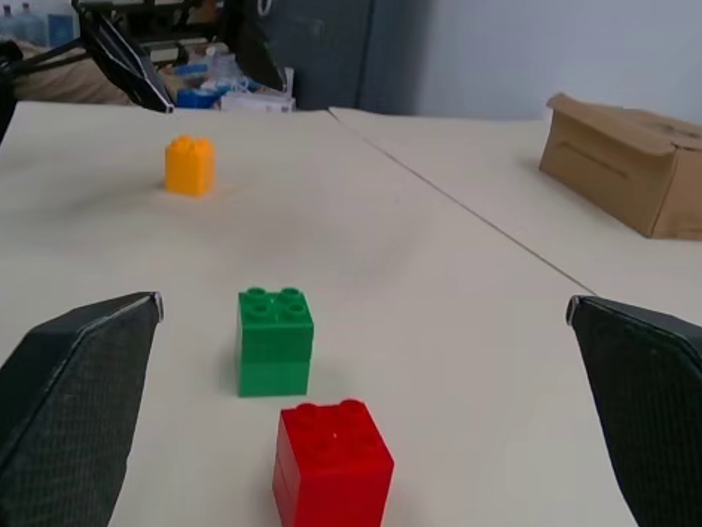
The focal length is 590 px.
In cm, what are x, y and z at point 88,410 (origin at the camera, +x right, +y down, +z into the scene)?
(-3.2, 1.8, 7.0)

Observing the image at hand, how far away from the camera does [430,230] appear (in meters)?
0.467

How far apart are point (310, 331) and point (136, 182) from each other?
0.945 feet

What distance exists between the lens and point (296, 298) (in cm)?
26.5

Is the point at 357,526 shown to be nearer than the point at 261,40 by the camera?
Yes

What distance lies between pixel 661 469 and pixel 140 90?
345 mm

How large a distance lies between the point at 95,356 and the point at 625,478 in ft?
0.241

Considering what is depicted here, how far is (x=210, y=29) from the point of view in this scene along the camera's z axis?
0.376 metres

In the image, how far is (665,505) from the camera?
7.4 cm

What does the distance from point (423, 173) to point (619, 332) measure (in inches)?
21.12

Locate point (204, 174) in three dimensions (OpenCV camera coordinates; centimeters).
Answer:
(-11.6, -7.0, 46.2)

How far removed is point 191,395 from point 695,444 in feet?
0.718

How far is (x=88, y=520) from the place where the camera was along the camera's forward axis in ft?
0.226

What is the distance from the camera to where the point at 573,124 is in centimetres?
63.7

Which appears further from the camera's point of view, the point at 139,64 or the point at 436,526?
the point at 139,64

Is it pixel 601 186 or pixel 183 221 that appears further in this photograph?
pixel 601 186

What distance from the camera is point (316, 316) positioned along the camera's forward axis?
32.3 centimetres

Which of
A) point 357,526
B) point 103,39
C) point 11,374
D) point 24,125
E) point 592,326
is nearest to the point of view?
point 11,374

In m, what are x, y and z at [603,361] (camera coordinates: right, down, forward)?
(0.038, 0.015, 0.090)

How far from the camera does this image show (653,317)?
0.082m

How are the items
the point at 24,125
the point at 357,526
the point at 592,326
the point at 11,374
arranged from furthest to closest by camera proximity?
the point at 24,125 > the point at 357,526 > the point at 592,326 > the point at 11,374

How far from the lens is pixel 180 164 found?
44.8cm
